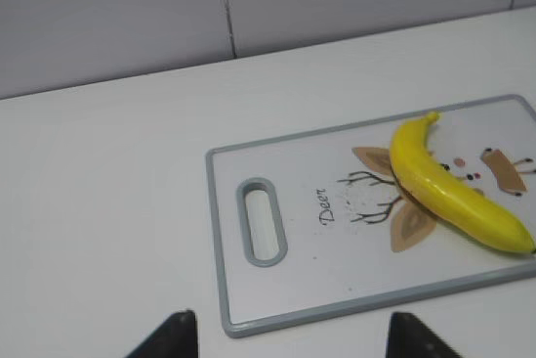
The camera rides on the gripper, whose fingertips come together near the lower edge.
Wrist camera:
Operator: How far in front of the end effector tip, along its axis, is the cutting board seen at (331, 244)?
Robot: 0.310 m.
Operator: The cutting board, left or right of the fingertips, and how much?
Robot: Right by 0.040 m.
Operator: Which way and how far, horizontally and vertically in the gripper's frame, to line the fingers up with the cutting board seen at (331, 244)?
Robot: Right by 0.040 m / down by 0.105 m.
